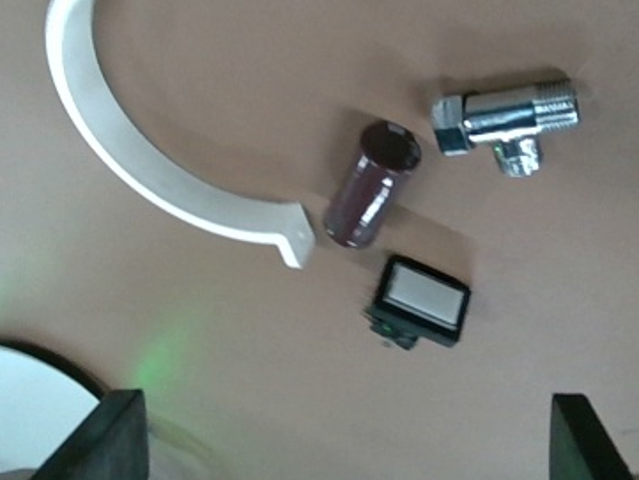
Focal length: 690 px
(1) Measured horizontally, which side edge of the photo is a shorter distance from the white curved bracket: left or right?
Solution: Left
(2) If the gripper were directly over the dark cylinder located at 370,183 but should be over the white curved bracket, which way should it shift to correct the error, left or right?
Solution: Left
